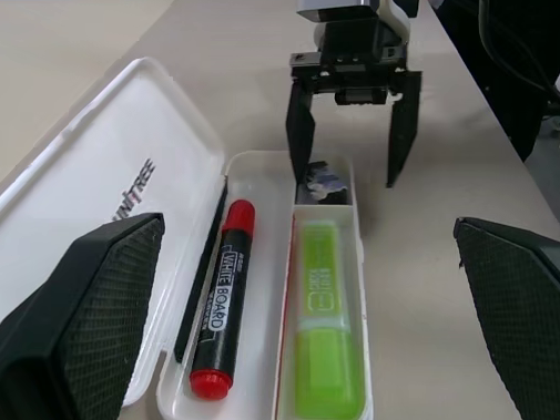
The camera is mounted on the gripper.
Question: Next, the distance between point column 77, row 311 and point column 409, row 136. Report lengths in millimetres.
Answer: 222 mm

Question: Depth check: is point column 145, row 277 in front of point column 254, row 249 from the camera's point of view?
Answer: yes

Question: Quick one: depth of point column 77, row 311? Report lengths in millimetres.
Answer: 62 mm

Question: Who's farther from the camera here, point column 472, row 114 or point column 409, row 136?
Answer: point column 472, row 114

Question: Based on this photo, what's the distance between point column 293, row 213 and point column 472, row 114? Report lengths in millimetres.
Answer: 191 mm

Question: Say the depth of point column 293, row 213. Report lengths in millimetres.
Answer: 253 mm

